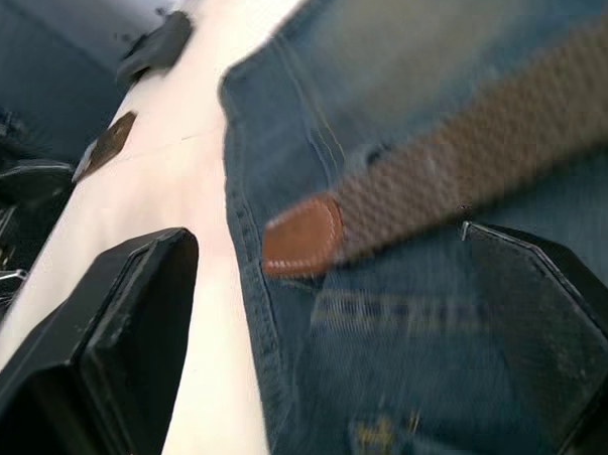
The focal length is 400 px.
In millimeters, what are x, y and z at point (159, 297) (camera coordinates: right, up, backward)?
(-26, -12, -70)

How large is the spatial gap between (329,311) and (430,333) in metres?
0.044

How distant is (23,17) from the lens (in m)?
0.790

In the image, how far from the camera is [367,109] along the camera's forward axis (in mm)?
217

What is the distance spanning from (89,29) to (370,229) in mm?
918

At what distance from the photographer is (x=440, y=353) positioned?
11.1 centimetres

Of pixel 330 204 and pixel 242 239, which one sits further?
pixel 242 239

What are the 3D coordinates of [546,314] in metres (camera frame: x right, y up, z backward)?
(0.043, -0.015, -0.068)

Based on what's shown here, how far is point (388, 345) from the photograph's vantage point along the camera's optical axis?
12.4cm

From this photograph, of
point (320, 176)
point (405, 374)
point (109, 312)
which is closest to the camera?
point (109, 312)

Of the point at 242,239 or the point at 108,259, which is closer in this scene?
the point at 108,259

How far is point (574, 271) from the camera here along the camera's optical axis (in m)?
0.067

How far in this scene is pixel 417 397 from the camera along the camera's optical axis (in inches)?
4.29

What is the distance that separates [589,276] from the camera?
0.217 ft

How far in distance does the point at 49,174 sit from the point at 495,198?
27.2 centimetres

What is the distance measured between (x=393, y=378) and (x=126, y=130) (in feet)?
2.051

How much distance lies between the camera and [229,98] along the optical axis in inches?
14.95

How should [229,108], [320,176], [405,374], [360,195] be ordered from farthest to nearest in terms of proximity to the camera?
[229,108]
[320,176]
[360,195]
[405,374]

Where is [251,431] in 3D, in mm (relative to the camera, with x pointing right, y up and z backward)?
(-22, -84, -163)

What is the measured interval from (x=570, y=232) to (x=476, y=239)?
3.1cm

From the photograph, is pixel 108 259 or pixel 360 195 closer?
pixel 108 259

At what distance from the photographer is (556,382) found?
0.066m

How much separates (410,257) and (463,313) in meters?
0.027
